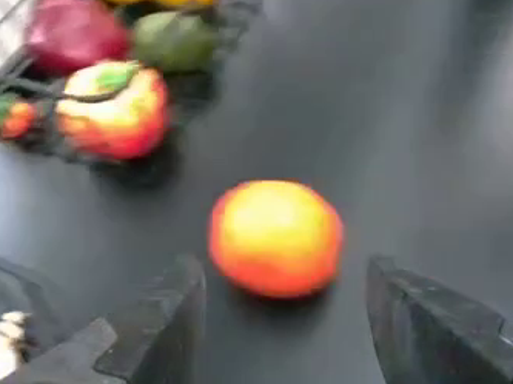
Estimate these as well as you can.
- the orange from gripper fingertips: 167 millimetres.
